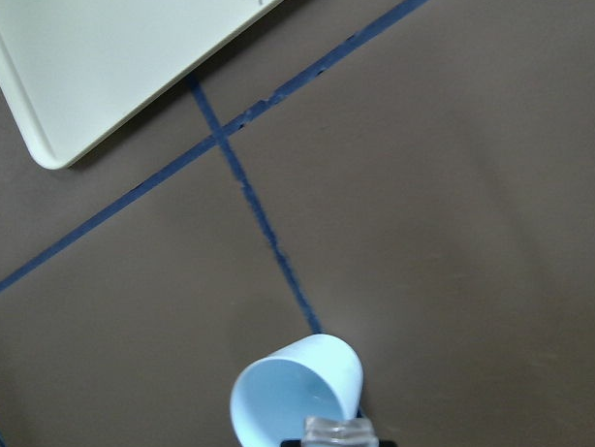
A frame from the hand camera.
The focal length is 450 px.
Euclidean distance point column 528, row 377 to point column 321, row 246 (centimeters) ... 16.7
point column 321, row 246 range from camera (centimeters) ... 34.3
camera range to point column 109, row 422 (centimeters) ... 42.9
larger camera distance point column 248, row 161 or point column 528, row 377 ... point column 248, row 161
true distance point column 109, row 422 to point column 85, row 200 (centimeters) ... 21.3
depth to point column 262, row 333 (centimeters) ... 36.6
